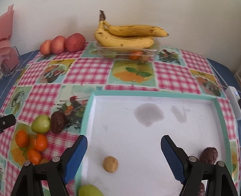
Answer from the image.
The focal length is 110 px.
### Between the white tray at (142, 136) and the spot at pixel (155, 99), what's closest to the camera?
The white tray at (142, 136)

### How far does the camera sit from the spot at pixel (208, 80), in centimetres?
Approximately 28.1 cm

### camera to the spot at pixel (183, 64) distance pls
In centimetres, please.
Approximately 32.3 cm

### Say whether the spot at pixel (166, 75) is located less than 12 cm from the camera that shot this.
No

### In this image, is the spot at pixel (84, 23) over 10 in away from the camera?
Yes

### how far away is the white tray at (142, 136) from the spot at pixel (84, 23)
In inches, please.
Approximately 17.6 in

